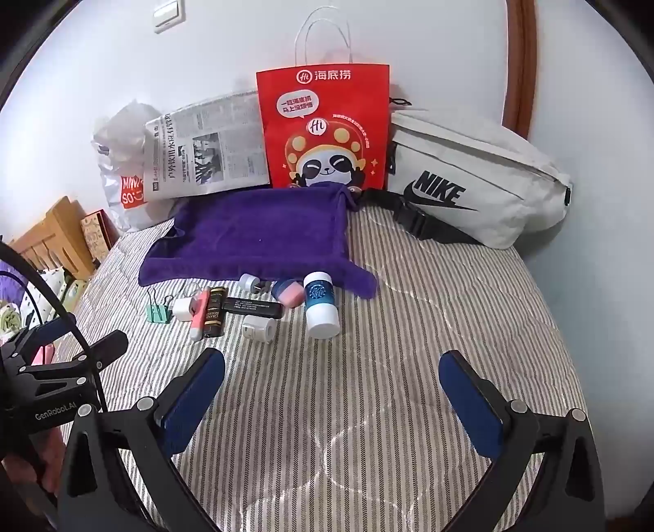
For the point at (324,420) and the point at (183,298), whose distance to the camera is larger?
the point at (183,298)

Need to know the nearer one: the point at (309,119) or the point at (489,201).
the point at (489,201)

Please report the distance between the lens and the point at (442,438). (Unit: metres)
0.196 m

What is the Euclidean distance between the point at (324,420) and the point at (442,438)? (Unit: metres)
0.122 m

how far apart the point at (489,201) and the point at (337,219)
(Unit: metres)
0.250 m

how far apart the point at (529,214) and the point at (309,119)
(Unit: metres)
0.407 m

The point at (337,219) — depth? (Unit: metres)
0.393 m

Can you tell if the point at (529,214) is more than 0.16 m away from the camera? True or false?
true

